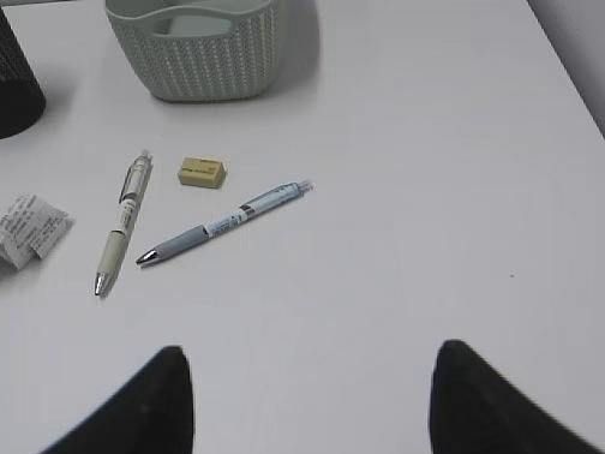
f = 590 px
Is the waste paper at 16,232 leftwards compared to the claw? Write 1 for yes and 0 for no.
1
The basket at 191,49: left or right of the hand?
Left.
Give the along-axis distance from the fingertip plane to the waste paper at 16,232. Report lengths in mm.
286 mm.
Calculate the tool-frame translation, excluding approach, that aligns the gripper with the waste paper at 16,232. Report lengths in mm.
Left: 199 mm / down: 75 mm.
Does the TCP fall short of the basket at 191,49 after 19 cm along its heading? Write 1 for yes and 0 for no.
1
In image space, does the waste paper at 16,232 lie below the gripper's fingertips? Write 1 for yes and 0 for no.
0.
